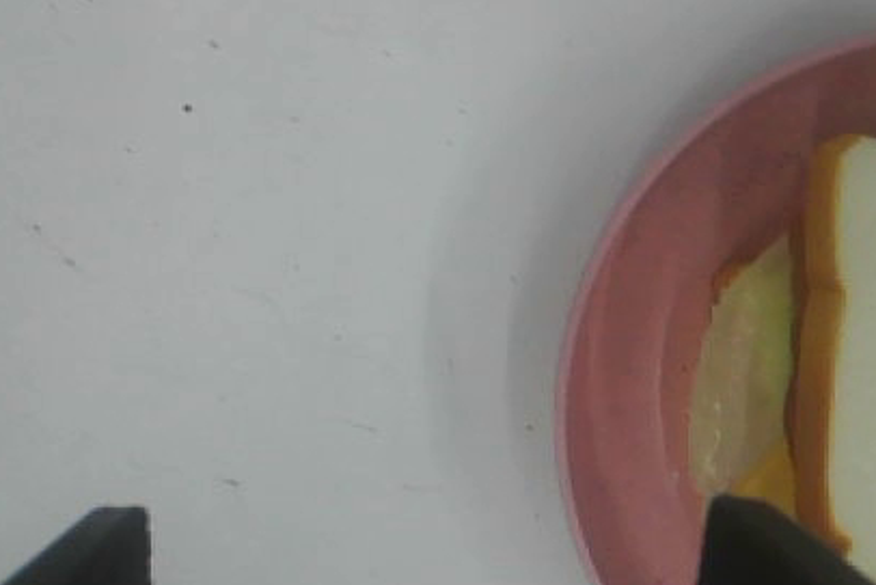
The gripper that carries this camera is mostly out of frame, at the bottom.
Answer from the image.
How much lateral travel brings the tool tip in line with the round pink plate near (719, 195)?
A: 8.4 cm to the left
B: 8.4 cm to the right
B: 8.4 cm to the right
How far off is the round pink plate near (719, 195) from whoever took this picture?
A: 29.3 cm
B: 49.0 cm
A: 29.3 cm
